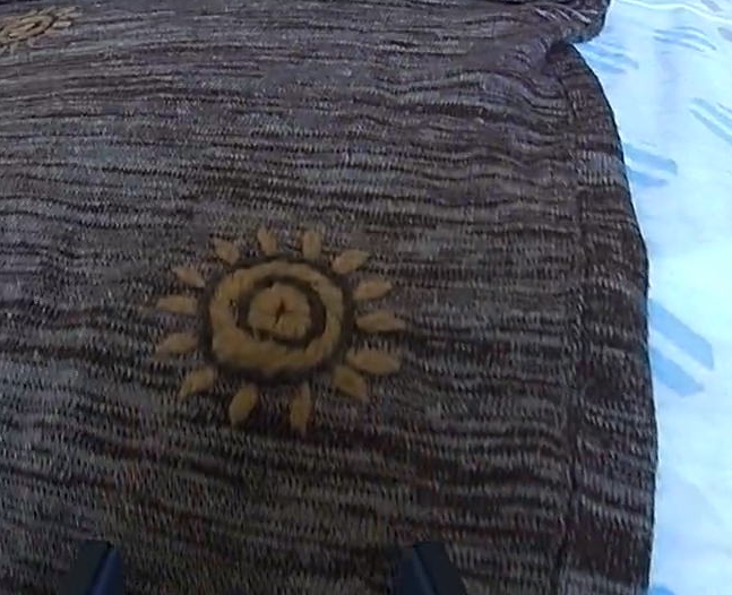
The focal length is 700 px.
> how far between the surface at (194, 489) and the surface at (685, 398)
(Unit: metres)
approximately 0.112m
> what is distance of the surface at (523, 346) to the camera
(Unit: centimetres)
approximately 15.3cm
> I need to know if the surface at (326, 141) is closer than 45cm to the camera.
yes
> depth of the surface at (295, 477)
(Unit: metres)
approximately 0.134m
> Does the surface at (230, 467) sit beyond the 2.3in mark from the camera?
yes
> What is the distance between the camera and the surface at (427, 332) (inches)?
approximately 6.1in
